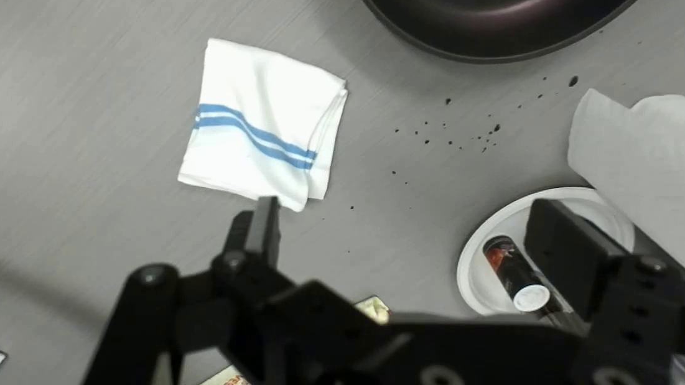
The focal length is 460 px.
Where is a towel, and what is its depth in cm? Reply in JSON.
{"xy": [256, 135], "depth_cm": 46.2}
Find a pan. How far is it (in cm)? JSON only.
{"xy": [496, 5], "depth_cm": 43.3}
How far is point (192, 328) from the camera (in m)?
0.110
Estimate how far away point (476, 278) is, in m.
0.592
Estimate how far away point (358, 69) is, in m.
0.468
